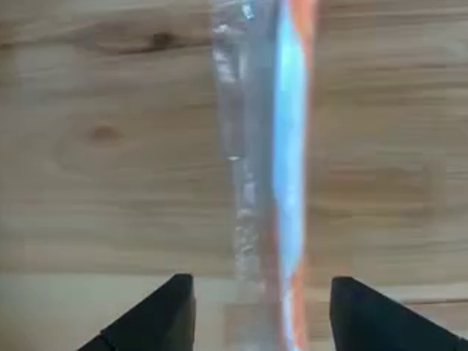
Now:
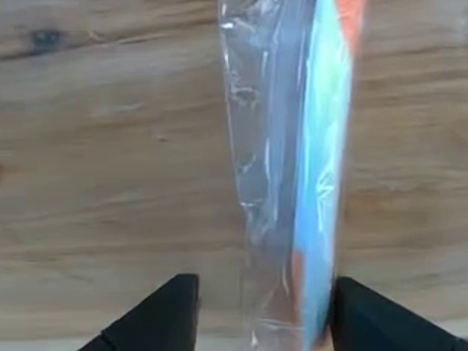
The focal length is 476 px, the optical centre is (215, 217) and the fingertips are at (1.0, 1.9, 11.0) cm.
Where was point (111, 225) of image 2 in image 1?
[194, 183]
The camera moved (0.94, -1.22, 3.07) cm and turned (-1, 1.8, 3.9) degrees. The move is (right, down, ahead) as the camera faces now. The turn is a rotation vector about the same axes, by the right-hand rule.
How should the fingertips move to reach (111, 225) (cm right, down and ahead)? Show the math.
Match in image 1: (194, 183)
Lens distortion: small
Corrected for the turn = (194, 183) rotated by (1, -1.8, -3.9) degrees = (176, 177)
Shift in x = 176 - 111 = 65 px
Pixels from centre = 176 - 215 = -39 px
Depth = (focal length × move right - pixels from centre × move ahead) / shift = (476 × 0.94 - (-39) × 3.07) / 65 = (447.44 - (-119.73)) / 65 = 567.17 / 65 = 8.7 cm
Right of the camera = (x - centre x) × depth / focal length = (111 - 215) × 8.7 / 476 = -1.9 cm
Down from the camera = (y - centre y) × depth / focal length = (225 - 217) × 8.7 / 476 = 0.1 cm
Offset = (right, down, depth) - fingertips = (-1.9, 0.1, 8.7) - (1.0, 1.9, 11.0) = (-2.9, -1.8, -2.3) cm
Between the fingers? no
